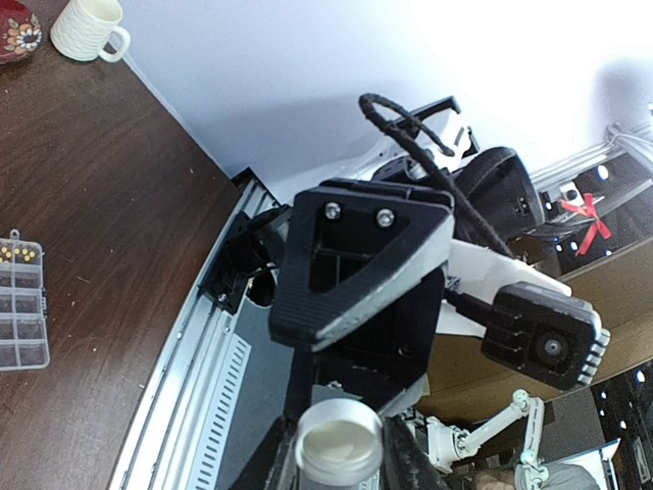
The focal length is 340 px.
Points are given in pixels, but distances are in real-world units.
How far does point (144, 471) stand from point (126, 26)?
2.385 feet

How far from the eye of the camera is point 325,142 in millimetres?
629

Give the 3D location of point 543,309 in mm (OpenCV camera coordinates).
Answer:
(85, 22, 123)

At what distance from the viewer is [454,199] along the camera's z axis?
20.3 centimetres

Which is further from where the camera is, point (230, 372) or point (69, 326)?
point (230, 372)

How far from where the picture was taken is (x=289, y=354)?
0.570 metres

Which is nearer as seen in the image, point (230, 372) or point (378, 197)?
point (378, 197)

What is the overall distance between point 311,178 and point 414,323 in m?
0.575

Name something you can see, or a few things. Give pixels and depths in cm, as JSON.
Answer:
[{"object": "grey-capped bottle", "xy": [337, 444], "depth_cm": 8.2}]

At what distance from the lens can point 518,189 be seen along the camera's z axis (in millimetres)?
190

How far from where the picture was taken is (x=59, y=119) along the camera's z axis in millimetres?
334

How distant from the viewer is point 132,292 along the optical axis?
0.368 m

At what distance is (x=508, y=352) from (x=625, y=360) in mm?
1989

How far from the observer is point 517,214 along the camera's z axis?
0.197 m

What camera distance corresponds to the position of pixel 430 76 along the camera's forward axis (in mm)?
524

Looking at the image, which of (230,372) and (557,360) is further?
(230,372)

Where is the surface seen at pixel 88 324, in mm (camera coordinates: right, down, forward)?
(-269, 75, 302)

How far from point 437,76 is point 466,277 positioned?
50.2 cm
